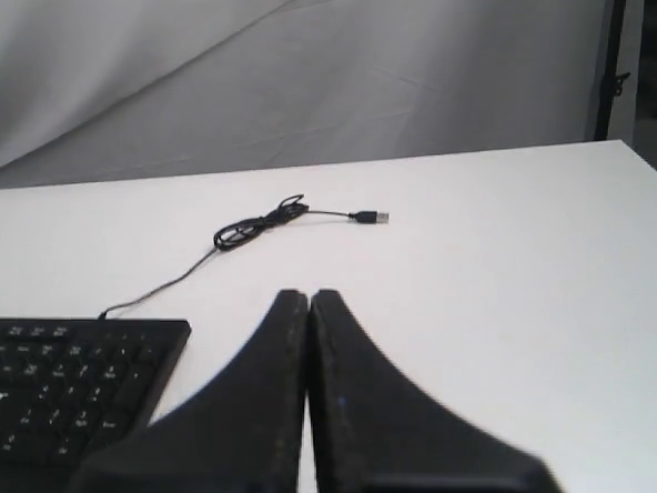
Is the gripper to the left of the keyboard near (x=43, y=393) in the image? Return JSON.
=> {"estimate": false}
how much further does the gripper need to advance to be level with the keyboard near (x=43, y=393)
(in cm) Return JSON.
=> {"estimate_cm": 20.0}
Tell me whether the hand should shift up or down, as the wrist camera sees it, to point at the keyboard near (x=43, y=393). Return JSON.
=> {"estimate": "down"}
